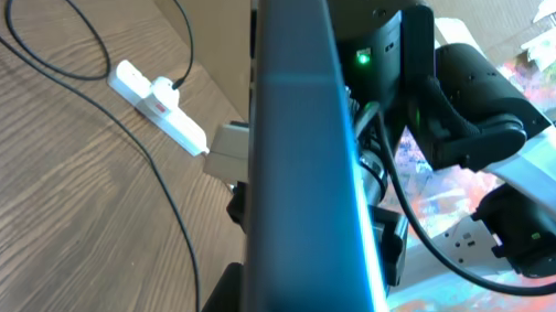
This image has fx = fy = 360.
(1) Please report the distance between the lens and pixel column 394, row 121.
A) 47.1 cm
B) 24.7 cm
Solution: B) 24.7 cm
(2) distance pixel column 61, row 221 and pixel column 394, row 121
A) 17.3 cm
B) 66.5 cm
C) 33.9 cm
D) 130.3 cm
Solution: C) 33.9 cm
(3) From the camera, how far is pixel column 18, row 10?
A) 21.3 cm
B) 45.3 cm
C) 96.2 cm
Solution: B) 45.3 cm
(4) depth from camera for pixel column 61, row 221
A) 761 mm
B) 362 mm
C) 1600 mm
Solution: B) 362 mm
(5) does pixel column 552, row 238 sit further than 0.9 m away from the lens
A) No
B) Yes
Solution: A) No
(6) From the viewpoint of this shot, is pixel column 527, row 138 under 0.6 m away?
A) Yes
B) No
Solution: A) Yes
